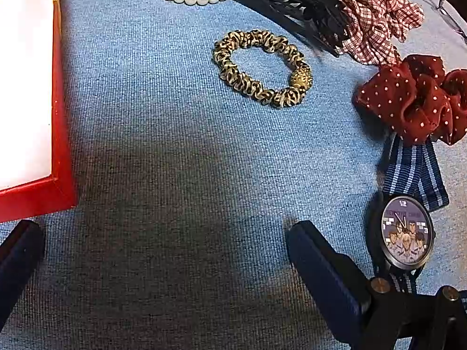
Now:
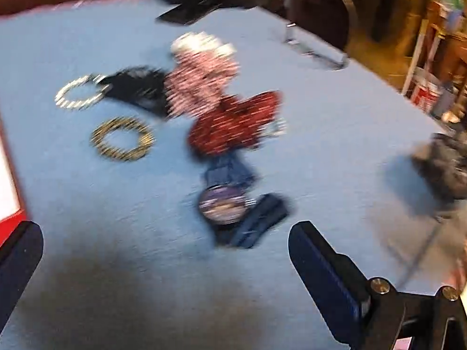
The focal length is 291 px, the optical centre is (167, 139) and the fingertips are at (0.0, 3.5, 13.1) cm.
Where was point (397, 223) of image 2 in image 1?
out of view
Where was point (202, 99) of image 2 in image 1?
[376, 42]
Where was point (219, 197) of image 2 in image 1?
[401, 217]
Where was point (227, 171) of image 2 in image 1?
[414, 172]
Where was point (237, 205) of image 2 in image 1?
[420, 237]
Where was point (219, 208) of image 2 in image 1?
[400, 236]
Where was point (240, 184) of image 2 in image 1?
[426, 198]
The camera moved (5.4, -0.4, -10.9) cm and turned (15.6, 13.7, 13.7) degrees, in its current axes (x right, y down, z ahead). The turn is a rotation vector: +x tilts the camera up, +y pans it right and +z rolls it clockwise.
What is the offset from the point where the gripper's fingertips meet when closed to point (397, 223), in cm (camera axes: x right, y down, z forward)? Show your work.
Match in image 1: out of view, so can't triangulate
Depth ~ 20.5 cm
Right of the camera ~ 22.0 cm
Down from the camera ~ 8.0 cm
From the fingertips = (right, down, depth) - fingertips = (22.0, 8.0, 20.5) - (0.0, 3.5, 13.1) = (22.0, 4.5, 7.4) cm
Would the fingertips close on that exact spot? no
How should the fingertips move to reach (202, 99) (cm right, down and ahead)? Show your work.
Match in image 1: (376, 42)
Lens distortion: too large to triangulate
Depth ~ 31.7 cm
Right of the camera = (x - centre x) * depth / focal length = (202 - 167) * 31.7 / 291 = 3.8 cm
Down from the camera = (y - centre y) * depth / focal length = (99 - 139) * 31.7 / 291 = -4.4 cm
From the fingertips = (right, down, depth) - fingertips = (3.8, -4.4, 31.7) - (0.0, 3.5, 13.1) = (3.8, -7.9, 18.6) cm
Would the fingertips close on that exact spot? no
